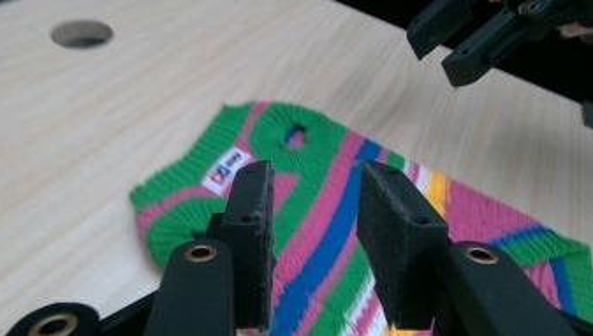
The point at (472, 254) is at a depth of 3 inches.
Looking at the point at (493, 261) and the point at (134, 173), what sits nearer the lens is the point at (493, 261).
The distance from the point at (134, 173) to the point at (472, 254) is 8 inches.
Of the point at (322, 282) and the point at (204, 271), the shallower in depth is the point at (204, 271).
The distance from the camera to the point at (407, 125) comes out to 13 inches.
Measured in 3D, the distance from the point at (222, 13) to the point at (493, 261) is 15 inches.
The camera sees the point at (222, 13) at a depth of 15 inches.
